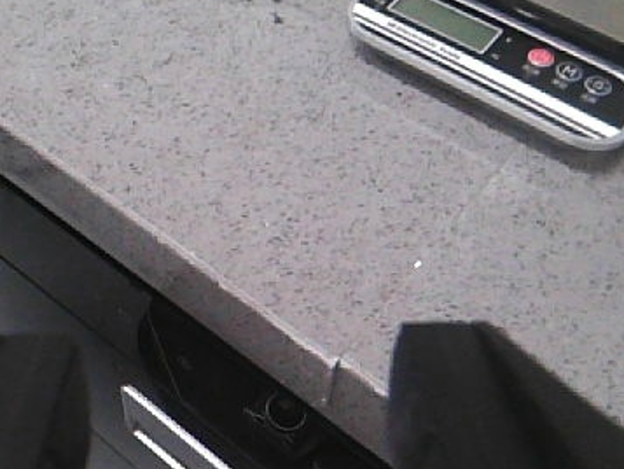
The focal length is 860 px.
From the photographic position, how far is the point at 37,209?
1.607 feet

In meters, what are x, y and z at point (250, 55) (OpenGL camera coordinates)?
(-0.031, 0.093, -0.441)

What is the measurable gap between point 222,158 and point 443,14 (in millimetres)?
138

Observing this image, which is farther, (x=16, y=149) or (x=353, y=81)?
(x=353, y=81)

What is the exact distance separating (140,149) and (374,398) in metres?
0.155

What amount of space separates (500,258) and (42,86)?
231 millimetres

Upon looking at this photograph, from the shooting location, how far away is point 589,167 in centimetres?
41.6

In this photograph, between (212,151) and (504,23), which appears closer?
(212,151)

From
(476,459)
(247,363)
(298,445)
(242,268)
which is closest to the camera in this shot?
(476,459)

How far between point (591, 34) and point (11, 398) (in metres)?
0.384

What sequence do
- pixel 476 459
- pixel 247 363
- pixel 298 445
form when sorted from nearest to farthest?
pixel 476 459
pixel 247 363
pixel 298 445

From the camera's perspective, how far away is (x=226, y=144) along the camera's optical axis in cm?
40.4

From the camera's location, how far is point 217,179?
391 mm

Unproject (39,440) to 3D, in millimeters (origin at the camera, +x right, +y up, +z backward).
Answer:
(-28, -21, -90)

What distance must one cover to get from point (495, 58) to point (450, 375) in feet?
1.115

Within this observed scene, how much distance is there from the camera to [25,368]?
102 millimetres

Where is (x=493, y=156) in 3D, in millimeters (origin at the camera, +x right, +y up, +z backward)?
(85, 37, -415)

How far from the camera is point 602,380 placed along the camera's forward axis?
0.353 metres

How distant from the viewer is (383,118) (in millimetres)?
423

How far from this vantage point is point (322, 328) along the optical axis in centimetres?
35.2

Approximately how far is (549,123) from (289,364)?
0.161 meters

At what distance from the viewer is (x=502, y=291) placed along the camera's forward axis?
0.371 m

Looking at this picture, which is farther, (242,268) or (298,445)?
(298,445)
